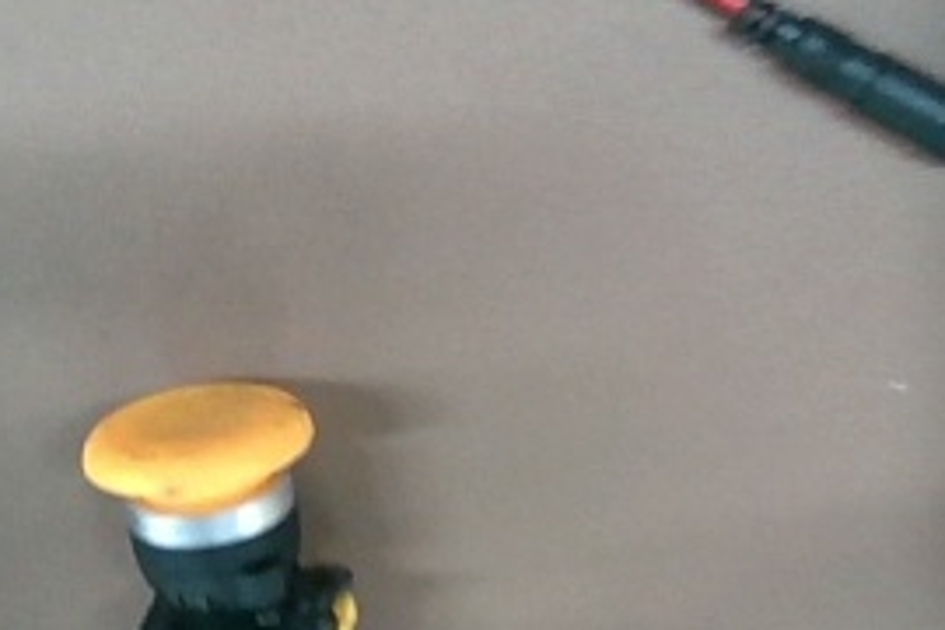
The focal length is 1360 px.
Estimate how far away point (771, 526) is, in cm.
25.5
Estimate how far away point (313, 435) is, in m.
0.252
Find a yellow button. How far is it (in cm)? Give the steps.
Location: (208, 449)
Opposite edges: (86, 462), (312, 437)
Apparent span = √((312 − 86)² + (462 − 437)²) = 227 px
True span ≈ 3.8 cm
Depth = focal length × true span / apparent span = 1360 × 3.8 / 227 = 22.8 cm
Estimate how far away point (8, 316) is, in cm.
24.6
